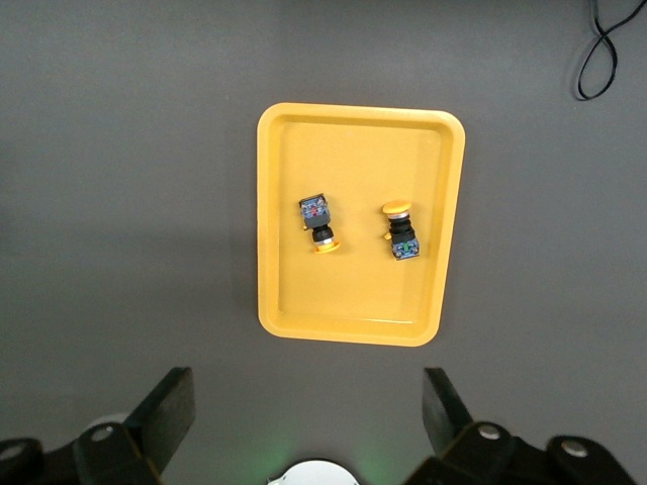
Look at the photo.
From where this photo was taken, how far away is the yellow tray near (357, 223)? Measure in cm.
Looks like 55.7 centimeters.

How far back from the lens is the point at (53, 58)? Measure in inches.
20.6 inches, roughly.

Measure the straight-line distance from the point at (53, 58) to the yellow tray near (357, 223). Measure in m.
Roughly 0.469 meters.

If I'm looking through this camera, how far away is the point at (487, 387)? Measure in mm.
Its depth is about 621 millimeters.

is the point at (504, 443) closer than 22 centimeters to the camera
Yes

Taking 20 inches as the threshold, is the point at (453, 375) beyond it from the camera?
Yes

